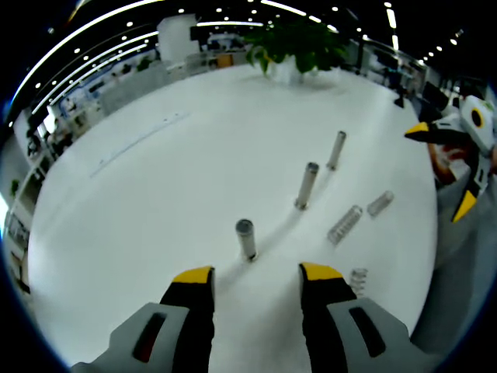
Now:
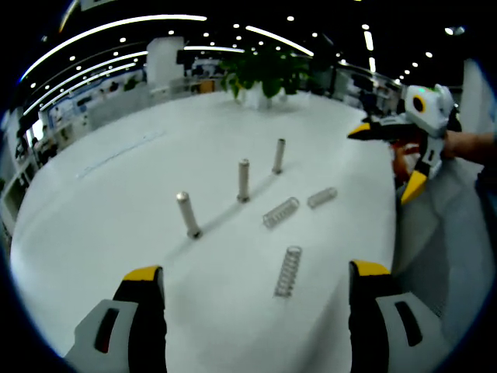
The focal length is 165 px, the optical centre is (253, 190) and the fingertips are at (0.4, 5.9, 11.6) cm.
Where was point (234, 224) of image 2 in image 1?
[295, 241]
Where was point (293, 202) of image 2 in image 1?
[357, 212]
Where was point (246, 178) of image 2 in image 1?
[311, 184]
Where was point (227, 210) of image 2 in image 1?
[284, 220]
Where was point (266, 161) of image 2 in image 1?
[312, 150]
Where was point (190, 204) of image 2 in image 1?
[253, 235]
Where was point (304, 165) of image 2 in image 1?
[357, 159]
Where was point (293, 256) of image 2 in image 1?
[358, 279]
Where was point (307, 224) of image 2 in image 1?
[370, 237]
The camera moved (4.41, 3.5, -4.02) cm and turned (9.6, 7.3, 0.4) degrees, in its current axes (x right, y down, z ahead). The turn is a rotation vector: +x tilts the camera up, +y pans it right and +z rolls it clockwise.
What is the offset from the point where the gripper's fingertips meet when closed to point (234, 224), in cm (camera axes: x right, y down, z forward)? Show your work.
Match in image 1: (295, 241)
Lens distortion: small
With the camera's turn undone = (295, 241) rotated by (-9.6, -7.3, -0.4) degrees = (276, 271)
Disparity in y = 271 - 224 = 47 px
Pixels from centre = 271 - 190 = 81 px
Depth = (focal length × move down - pixels from centre × move ahead) / disparity = (165 × 3.5 - 81 × (-4.02)) / 47 = (577.5 - (-325.62)) / 47 = 903.12 / 47 = 19.2 cm
Right of the camera ≈ -2.3 cm
Down from the camera ≈ 4.1 cm
Offset = (right, down, depth) - fingertips = (-2.3, 4.1, 19.2) - (0.4, 5.9, 11.6) = (-2.7, -1.8, 7.6) cm
Would the fingertips close on that exact spot? no
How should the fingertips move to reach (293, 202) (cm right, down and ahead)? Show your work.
Match in image 1: (357, 212)
Lens distortion: too large to triangulate
Depth ≈ 20.7 cm
Right of the camera ≈ 5.2 cm
Down from the camera ≈ 1.5 cm
Offset = (right, down, depth) - fingertips = (5.2, 1.5, 20.7) - (0.4, 5.9, 11.6) = (4.8, -4.4, 9.1) cm
Would the fingertips close on that exact spot? no
